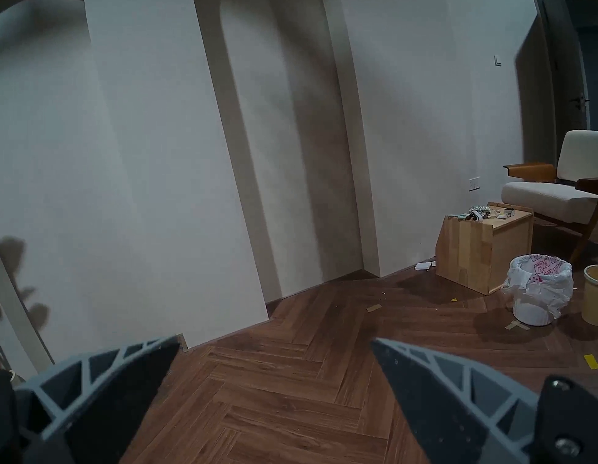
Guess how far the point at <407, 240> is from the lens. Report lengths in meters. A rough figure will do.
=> 2.01
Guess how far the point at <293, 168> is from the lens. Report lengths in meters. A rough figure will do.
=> 1.82
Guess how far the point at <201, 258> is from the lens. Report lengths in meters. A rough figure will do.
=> 1.50
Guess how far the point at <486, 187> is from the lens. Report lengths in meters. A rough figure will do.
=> 2.55
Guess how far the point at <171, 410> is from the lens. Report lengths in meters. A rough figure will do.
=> 1.11
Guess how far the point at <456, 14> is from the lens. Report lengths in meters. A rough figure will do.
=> 2.15
